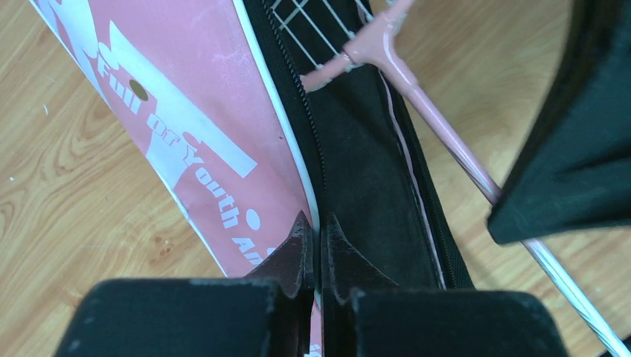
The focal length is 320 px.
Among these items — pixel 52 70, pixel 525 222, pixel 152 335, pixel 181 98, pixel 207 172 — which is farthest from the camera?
pixel 52 70

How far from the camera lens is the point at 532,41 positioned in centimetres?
20.3

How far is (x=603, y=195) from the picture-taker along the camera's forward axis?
0.367 ft

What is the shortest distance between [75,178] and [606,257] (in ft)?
1.272

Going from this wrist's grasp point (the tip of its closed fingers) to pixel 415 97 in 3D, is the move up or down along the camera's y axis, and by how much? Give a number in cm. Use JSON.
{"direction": "up", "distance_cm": 5.2}

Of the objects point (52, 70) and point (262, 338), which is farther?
point (52, 70)

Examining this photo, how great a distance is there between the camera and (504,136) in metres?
0.212

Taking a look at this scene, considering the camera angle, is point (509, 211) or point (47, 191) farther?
point (47, 191)

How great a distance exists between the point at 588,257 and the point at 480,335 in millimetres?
253

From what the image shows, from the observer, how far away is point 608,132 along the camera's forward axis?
10.1cm

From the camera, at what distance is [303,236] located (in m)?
0.111

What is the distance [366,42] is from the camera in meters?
0.127

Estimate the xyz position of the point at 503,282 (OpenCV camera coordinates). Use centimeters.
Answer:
(12.8, 7.1, 22.5)

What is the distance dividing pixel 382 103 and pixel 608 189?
0.417 feet

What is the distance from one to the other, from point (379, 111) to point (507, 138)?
87 mm

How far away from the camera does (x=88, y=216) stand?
0.815 ft

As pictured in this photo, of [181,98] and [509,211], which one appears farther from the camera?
[181,98]

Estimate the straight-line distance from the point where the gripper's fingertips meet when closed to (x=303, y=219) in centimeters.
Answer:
2.0

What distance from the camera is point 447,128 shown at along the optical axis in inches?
5.17

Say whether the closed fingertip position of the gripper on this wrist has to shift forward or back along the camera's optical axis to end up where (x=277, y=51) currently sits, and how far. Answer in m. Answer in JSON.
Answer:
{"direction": "back", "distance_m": 0.032}

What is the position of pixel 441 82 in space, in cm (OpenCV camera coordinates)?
(7.9, -6.6, 21.1)

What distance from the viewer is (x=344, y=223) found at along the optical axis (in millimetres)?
214

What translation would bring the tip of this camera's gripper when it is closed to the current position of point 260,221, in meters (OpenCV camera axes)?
(-0.033, 0.005, 0.035)

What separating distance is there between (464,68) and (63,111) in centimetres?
29.0

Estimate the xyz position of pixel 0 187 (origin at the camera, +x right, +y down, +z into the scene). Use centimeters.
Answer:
(-25.4, 0.4, 25.2)

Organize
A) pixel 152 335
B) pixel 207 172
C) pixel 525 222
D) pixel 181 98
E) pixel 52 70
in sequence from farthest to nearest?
pixel 52 70 > pixel 207 172 > pixel 181 98 > pixel 525 222 > pixel 152 335

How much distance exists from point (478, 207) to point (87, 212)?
292 mm
